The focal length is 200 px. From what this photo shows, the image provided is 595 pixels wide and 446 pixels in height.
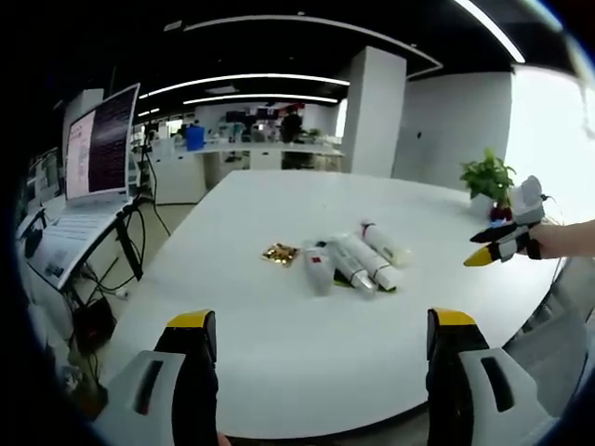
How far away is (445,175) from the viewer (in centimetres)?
232.3

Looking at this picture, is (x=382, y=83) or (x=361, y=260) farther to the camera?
(x=382, y=83)

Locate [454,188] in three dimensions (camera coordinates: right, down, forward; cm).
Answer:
(189.5, -55.9, 220.3)

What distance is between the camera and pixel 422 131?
2.645 meters

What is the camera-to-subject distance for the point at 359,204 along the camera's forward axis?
2.304 ft

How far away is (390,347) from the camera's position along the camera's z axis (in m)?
0.224

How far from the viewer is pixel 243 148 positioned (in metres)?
2.229

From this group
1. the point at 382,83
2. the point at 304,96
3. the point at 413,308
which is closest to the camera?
the point at 413,308

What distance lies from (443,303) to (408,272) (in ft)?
0.342

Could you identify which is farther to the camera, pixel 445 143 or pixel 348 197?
pixel 445 143

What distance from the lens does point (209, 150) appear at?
2.165 metres

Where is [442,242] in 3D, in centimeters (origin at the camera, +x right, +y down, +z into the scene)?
(37.9, 4.3, 50.5)

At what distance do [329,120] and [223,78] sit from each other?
3.269 m

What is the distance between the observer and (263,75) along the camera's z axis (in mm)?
3561

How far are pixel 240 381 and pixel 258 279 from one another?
18.6 centimetres

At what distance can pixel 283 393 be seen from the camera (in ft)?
0.522

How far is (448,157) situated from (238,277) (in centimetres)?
298.0

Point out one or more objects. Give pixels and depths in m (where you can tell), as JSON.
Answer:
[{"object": "small gold packet", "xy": [280, 255], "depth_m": 0.393}, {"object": "skincare tubes", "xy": [354, 261], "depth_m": 0.348}, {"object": "potted plant", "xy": [490, 177]}, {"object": "white tabletop", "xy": [280, 344], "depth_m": 0.221}, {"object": "laptop", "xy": [88, 177]}]
